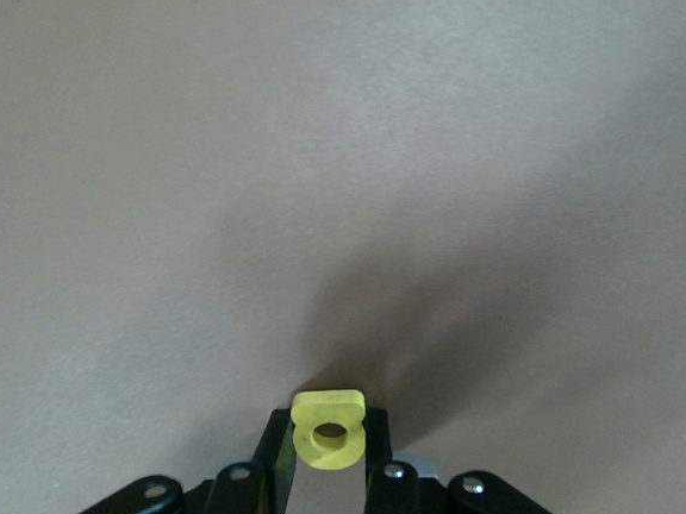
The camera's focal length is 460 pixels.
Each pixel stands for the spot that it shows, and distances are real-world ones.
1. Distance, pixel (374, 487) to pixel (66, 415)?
Approximately 4.9 in.
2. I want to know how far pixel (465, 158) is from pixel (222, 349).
That's roughly 3.9 in.
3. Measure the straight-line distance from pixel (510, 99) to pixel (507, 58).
Around 0.4 in.
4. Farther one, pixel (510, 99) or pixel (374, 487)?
Farther: pixel (510, 99)
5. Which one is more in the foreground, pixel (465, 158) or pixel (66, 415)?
The closer one is pixel (465, 158).
